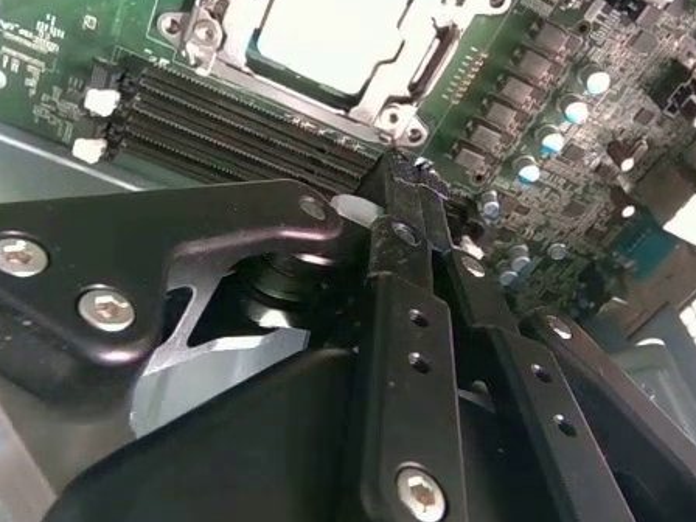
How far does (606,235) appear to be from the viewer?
10.12 inches

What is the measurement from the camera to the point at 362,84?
209mm

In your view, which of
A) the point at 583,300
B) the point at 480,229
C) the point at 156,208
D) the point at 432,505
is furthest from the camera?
the point at 583,300

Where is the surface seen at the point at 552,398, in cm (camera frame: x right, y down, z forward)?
(2.9, 1.9, 8.8)

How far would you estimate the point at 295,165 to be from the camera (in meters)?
0.236

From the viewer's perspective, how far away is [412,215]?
13.0 cm

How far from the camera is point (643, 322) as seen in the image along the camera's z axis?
24.8 cm

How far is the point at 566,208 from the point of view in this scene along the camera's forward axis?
0.814 ft

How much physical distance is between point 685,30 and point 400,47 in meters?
0.098

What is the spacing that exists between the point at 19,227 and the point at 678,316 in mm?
232

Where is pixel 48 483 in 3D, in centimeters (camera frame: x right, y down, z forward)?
(-3.0, 2.2, 6.3)

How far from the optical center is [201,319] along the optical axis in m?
0.105

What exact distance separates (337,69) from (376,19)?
21mm

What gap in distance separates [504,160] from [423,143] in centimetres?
3.3

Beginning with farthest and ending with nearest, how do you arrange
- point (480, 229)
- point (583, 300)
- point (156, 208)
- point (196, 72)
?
point (583, 300)
point (480, 229)
point (196, 72)
point (156, 208)

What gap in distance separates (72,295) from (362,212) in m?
0.068

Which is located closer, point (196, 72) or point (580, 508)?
point (580, 508)

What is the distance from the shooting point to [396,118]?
0.219 m

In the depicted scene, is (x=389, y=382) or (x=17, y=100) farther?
(x=17, y=100)

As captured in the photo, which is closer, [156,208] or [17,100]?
[156,208]

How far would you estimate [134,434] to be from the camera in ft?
0.232

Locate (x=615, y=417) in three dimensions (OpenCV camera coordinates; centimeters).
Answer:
(4.3, 2.5, 10.0)

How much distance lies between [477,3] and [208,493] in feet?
0.589
